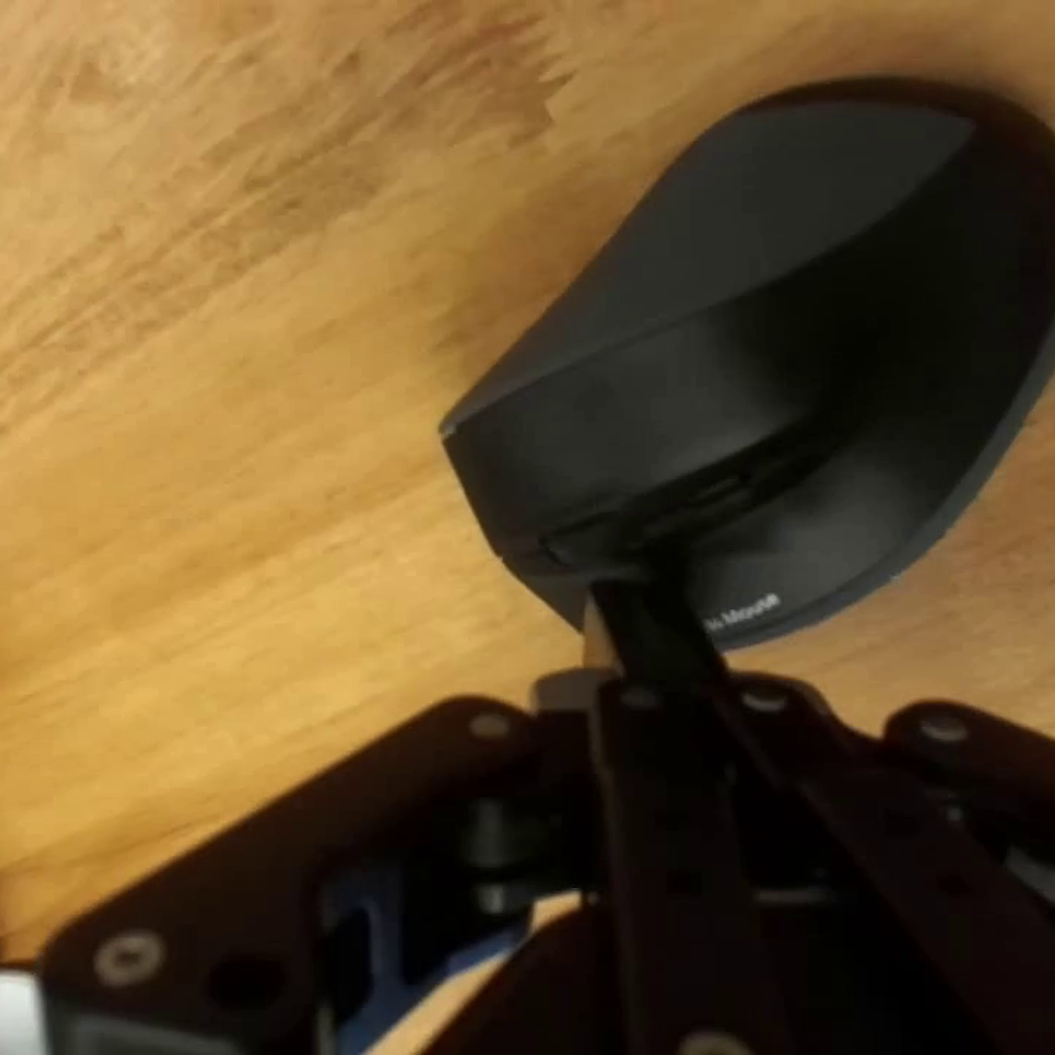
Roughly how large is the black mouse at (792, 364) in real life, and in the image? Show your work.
Physical size ≈ 9.9 cm
Edges: (567, 617), (1021, 109)
Size in pixels = √((1021 - 567)² + (617 - 109)²) = 681 px
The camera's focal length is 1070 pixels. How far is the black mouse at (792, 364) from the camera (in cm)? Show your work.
Depth = focal length · physical size / size in pixels = 1070 · 9.9 / 681 = 15.6 cm
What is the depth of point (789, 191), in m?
0.147
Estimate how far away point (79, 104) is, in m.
0.172
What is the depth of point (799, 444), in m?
0.151
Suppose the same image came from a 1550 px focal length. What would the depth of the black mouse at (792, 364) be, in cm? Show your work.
Depth = focal length · physical size / size in pixels = 1550 · 9.9 / 681 = 22.5 cm
